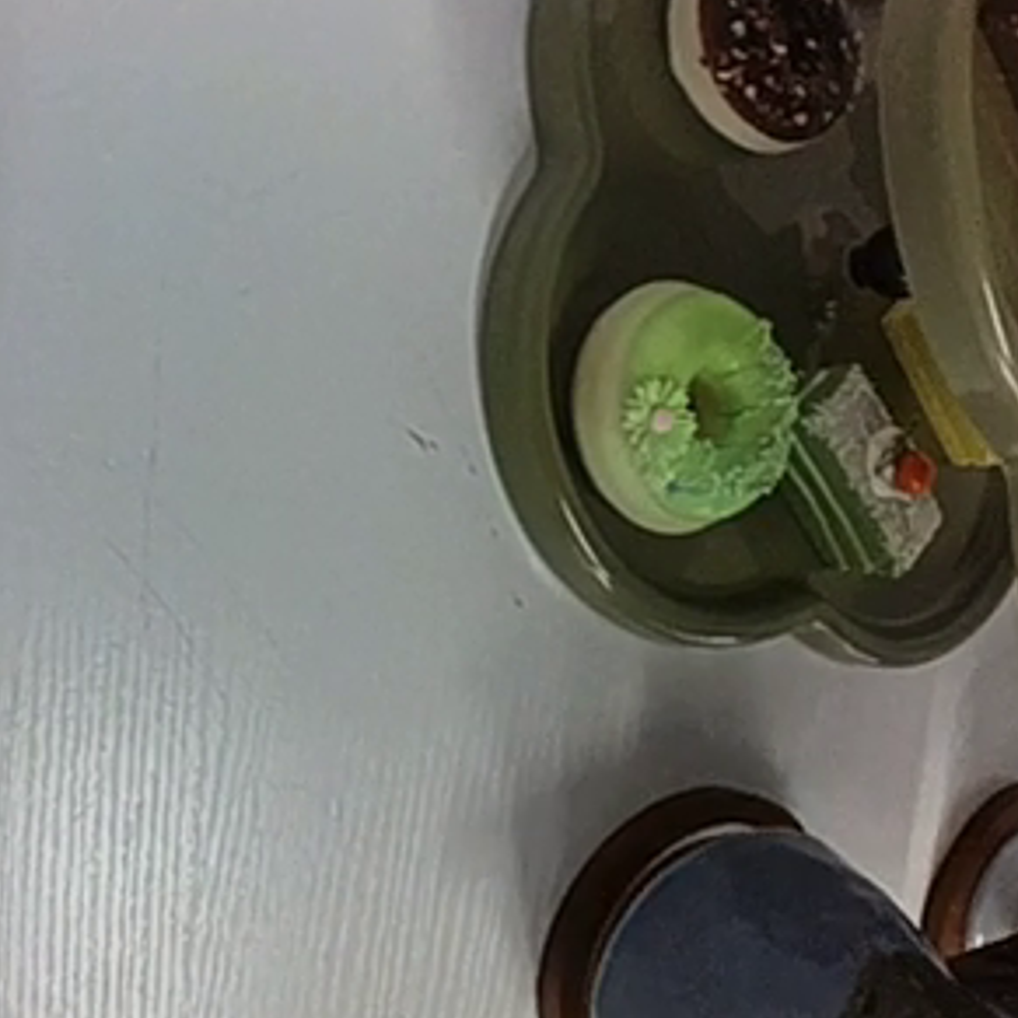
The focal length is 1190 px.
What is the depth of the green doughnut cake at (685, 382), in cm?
32.1
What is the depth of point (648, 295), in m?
0.312
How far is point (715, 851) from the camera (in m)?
0.303
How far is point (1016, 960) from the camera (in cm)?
27.6
